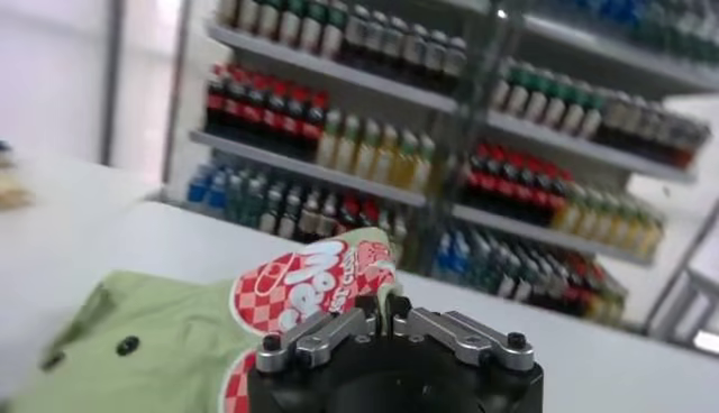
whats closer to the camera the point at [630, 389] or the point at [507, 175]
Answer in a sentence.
The closer one is the point at [630, 389].
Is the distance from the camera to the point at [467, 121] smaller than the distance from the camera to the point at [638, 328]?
yes
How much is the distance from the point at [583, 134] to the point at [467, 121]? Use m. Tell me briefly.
Somewhere around 0.51 meters.
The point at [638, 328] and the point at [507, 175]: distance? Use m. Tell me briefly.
0.85 meters
